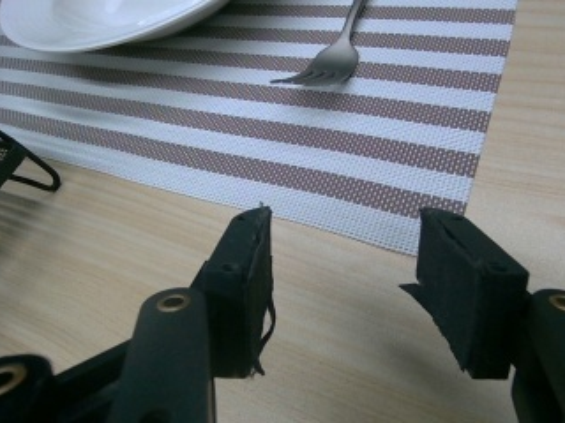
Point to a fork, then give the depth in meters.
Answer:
(332, 57), 0.193 meters

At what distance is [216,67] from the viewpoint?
0.222 meters

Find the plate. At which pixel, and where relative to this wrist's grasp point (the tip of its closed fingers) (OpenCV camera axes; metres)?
(89, 18), offset (-0.148, -0.138, 0.159)

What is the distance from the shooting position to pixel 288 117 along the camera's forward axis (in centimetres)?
18.5

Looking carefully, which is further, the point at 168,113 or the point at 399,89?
the point at 168,113

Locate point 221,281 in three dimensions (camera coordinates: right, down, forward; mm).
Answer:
(-11, 13, 70)

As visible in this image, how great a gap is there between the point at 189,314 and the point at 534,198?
125 millimetres

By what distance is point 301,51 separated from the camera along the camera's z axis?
207mm

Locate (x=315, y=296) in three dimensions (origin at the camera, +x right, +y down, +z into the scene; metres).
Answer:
(0.012, 0.031, 0.136)

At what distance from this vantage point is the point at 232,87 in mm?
208

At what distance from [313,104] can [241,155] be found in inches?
1.68

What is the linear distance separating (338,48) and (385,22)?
31mm

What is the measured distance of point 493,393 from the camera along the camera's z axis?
0.106m

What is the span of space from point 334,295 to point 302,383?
0.031 metres

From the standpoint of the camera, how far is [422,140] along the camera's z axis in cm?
15.6

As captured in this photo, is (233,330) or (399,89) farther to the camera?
(399,89)

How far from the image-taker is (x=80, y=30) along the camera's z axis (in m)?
0.238

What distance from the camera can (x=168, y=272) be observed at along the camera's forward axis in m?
0.161
